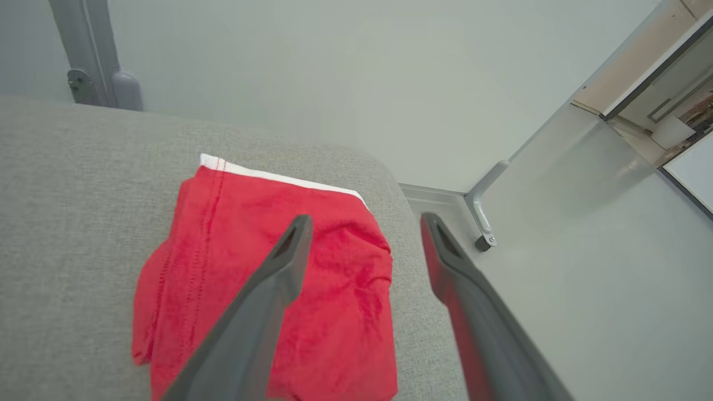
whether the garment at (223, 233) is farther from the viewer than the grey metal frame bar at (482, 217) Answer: No
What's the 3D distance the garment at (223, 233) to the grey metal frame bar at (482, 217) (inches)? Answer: ~36.7 inches
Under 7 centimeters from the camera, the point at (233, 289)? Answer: No
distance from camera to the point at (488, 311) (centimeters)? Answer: ~6.7 centimeters
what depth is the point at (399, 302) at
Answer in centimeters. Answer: ~24.5 centimeters
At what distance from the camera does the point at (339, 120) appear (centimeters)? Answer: ~66.3 centimeters
